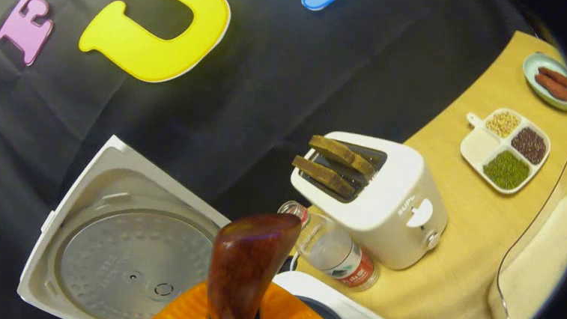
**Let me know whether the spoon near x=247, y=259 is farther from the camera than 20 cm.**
No

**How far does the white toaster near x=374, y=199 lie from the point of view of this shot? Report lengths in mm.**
That's 246 mm.

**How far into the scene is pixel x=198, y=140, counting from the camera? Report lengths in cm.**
The depth is 50.9 cm.

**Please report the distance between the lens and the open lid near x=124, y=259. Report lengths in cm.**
Roughly 15.7 cm from the viewpoint.

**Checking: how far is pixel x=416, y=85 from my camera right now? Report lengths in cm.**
Somewhere near 50.1 cm.

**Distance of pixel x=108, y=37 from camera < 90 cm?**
Yes

